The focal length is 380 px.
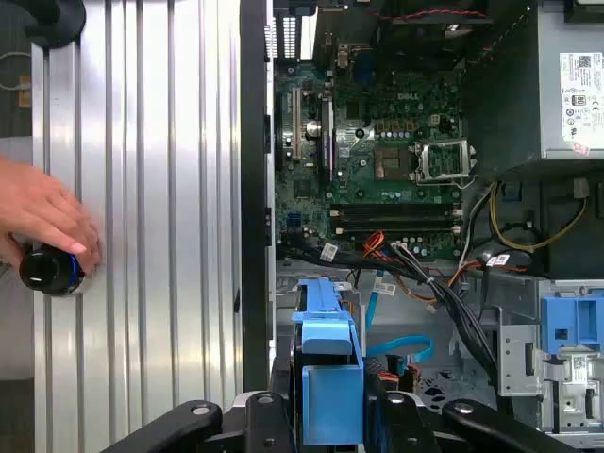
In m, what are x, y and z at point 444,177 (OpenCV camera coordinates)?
(0.172, -0.063, 0.445)

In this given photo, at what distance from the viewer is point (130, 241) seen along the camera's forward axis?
0.470m

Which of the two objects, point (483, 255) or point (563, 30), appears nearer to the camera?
point (563, 30)

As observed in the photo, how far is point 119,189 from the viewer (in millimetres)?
471

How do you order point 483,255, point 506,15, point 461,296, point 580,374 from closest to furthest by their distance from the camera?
point 580,374 → point 506,15 → point 461,296 → point 483,255

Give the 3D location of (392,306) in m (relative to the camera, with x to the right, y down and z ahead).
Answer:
(0.117, 0.095, 0.473)

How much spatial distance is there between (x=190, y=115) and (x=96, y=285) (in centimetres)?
24.5

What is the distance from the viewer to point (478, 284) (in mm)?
412

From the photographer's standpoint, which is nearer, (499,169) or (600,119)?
(600,119)

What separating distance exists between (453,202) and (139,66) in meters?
0.430

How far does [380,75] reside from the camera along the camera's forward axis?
461 mm

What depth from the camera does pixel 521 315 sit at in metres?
0.339

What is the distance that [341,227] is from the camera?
1.455 feet

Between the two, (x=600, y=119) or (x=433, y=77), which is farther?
(x=433, y=77)

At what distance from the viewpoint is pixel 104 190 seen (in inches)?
18.55

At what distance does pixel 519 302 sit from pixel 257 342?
9.57 inches

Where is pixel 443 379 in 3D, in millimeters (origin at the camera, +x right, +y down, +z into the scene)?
(175, 183, 456)

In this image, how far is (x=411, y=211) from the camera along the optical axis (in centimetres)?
45.3

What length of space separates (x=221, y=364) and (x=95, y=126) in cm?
34.0

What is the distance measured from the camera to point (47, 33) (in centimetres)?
46.1

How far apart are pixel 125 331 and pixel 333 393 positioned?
0.419m

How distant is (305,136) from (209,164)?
126 mm

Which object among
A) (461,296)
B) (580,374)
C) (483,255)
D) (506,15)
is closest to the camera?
(580,374)
